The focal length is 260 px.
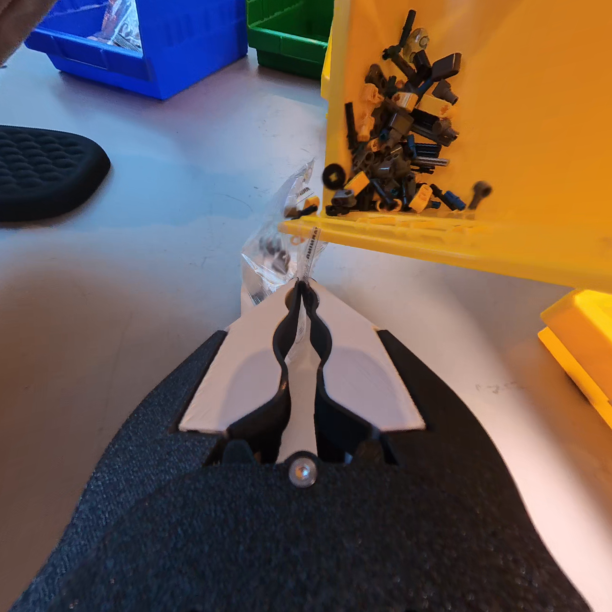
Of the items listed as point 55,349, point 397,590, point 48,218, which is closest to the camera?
point 397,590

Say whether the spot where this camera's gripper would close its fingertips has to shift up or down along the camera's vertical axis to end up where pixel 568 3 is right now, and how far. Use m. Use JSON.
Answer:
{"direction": "up", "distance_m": 0.118}

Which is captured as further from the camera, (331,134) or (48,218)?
(48,218)

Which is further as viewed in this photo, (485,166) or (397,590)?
(485,166)

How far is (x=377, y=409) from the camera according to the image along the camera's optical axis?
0.068 meters

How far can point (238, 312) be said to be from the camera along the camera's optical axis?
7.77 inches

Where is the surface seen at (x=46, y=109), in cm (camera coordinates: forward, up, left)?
(33.2, 25.5, 33.5)

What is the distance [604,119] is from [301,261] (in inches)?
5.76

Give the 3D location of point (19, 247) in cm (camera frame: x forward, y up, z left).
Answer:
(21.1, 4.8, 23.6)

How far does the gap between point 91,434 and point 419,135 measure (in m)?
0.258

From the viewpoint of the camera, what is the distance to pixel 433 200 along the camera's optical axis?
156 mm

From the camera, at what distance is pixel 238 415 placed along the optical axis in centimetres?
6.6

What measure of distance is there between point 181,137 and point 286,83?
248 millimetres

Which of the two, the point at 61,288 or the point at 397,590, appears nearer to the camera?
the point at 397,590

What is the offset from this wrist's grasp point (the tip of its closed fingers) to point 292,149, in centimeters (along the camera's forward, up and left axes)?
(17.9, 18.7, 1.7)

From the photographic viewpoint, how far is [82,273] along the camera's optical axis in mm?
203

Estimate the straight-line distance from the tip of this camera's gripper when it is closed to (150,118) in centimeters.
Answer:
36.7

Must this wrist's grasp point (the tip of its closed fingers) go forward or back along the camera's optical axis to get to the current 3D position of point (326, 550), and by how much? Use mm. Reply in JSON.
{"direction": "back", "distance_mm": 111}

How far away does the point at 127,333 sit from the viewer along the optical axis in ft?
0.591

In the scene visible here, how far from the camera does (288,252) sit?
14.8cm

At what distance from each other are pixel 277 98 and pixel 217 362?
19.10 inches

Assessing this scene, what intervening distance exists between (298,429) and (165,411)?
0.351 ft

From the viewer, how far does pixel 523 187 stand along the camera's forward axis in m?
0.132

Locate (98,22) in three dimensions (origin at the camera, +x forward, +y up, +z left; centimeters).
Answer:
(42.0, 46.4, 33.9)

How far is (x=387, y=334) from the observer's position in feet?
0.307

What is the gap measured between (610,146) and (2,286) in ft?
1.218

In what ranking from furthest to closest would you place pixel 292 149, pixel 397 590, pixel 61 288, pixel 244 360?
pixel 292 149, pixel 61 288, pixel 244 360, pixel 397 590
